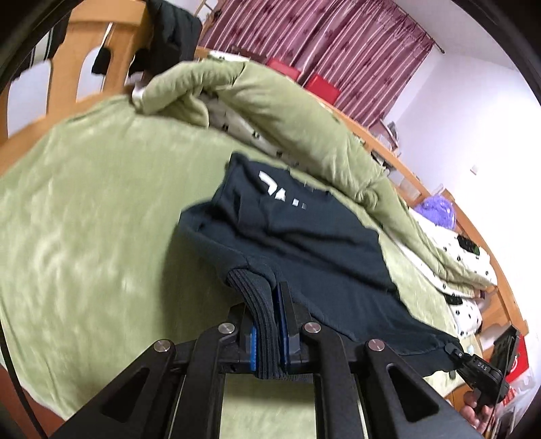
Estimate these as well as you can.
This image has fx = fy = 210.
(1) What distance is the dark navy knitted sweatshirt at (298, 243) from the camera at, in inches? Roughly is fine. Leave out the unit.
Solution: 16
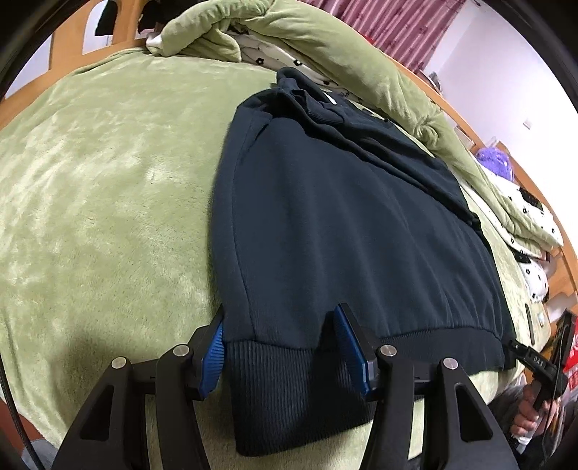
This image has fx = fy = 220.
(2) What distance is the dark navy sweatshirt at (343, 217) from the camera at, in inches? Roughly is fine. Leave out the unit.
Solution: 6
